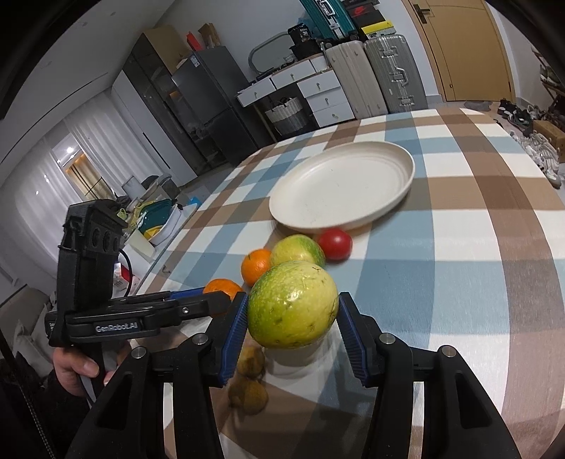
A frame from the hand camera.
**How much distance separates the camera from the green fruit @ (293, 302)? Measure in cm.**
That's 10.0 cm.

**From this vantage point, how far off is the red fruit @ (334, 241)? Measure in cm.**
19.5 cm or so.

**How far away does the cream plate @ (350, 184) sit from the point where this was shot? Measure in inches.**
The cream plate @ (350, 184) sits about 11.2 in away.

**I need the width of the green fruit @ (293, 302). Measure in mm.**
Somewhere near 47 mm.

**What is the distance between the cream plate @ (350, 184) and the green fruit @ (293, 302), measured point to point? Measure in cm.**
I get 22.8 cm.

